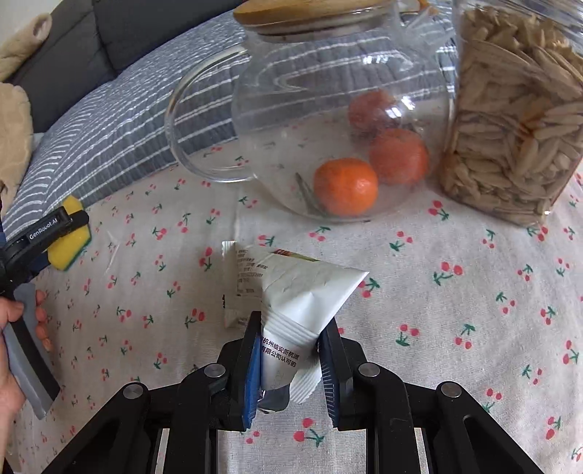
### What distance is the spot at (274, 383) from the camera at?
10.3 cm.

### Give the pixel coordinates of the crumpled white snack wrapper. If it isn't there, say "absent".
(295, 292)

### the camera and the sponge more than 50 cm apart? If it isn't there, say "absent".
Nope.

